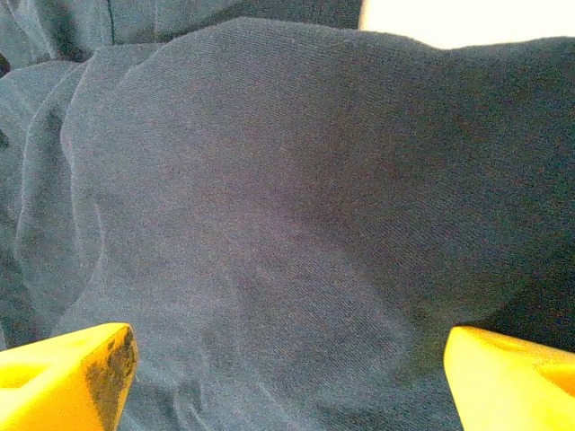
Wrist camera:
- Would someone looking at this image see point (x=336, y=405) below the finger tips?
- Yes
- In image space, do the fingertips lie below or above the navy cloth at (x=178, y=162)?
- Below
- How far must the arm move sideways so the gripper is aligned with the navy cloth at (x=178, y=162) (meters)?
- Left: 0.05 m
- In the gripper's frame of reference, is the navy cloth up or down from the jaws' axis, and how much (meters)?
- Up: 0.03 m
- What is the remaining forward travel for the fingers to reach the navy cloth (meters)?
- Approximately 0.07 m
